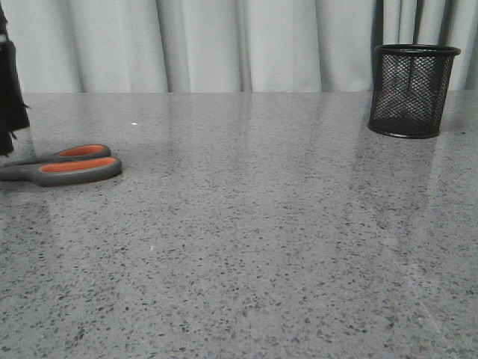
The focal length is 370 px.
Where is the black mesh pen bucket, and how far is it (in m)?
(411, 104), 0.410 m
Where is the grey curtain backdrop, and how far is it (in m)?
(128, 45), 0.639 m
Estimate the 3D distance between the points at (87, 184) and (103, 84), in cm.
45.1
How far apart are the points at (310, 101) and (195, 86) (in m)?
0.213
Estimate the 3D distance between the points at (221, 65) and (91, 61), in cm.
25.3
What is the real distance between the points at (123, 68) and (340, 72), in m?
0.414
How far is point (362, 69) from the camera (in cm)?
69.4
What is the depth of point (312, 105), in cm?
67.6
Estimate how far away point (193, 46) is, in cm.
64.4
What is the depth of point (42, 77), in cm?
66.0
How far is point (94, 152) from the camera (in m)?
0.377
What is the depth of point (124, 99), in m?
0.717
